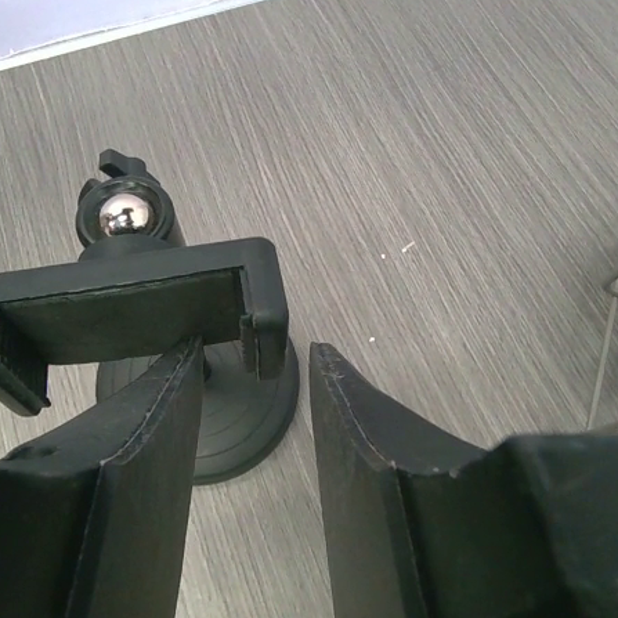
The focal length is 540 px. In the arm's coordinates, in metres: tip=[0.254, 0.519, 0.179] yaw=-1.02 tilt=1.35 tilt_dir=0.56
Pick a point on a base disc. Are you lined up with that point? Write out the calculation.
Base disc: pixel (248, 412)
Going straight down, the gripper lands at: (253, 356)
Error right in the image ≈ -0.004 m
Error up in the image ≈ 0.021 m (measured parallel to the ground, though from here the point appears below the landing spot)
Image right, in the arm's axes = (cos(yaw), sin(yaw)) = (cos(-1.02), sin(-1.02)) = (0.523, -0.852)
Image up, in the arm's axes = (-sin(yaw), cos(yaw)) = (0.852, 0.523)
Move = error right × image right + error up × image up = -0.004 × (0.523, -0.852) + 0.021 × (0.852, 0.523) = (0.016, 0.014) m
New position = tip + move = (0.254, 0.519) + (0.016, 0.014) = (0.270, 0.533) m
Distance to move = √(0.016² + 0.014²) = 0.021 m
Lined up (within 0.02 m)? 0.021 ≥ 0.02, so no
